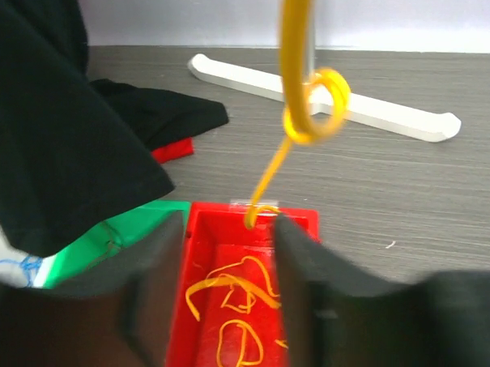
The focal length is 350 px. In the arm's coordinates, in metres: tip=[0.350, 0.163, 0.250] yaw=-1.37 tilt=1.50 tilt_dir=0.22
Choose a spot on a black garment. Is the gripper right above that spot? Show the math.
Black garment: at (66, 168)
Where the gripper would land: (270, 336)
Error right in the picture ≈ -0.109 m
Error up in the picture ≈ 0.062 m
Picture right, in the arm's axes = (cos(yaw), sin(yaw)) = (cos(-1.37), sin(-1.37)) = (0.199, -0.980)
Picture up, in the arm's axes = (-sin(yaw), cos(yaw)) = (0.980, 0.199)
Move = error right × picture right + error up × picture up = -0.109 × (0.199, -0.980) + 0.062 × (0.980, 0.199) = (0.039, 0.119) m
Goal = tip + move = (0.350, 0.163) + (0.039, 0.119) = (0.389, 0.282) m
Length of the move = √(0.039² + 0.119²) = 0.125 m
Lined up (within 0.02 m)? 0.125 ≥ 0.02, so no
